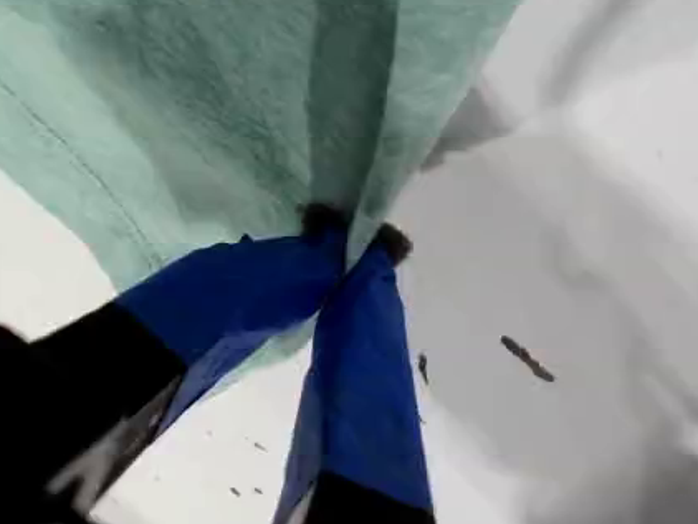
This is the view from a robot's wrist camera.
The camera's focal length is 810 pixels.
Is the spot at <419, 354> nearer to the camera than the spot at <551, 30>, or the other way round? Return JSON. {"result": "spot at <551, 30>"}
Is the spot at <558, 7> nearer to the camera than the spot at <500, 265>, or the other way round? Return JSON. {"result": "spot at <558, 7>"}
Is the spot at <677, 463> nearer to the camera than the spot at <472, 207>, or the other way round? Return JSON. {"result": "spot at <472, 207>"}
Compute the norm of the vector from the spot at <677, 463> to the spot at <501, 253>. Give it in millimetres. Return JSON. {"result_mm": 69}
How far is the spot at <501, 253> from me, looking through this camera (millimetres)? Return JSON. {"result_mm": 165}
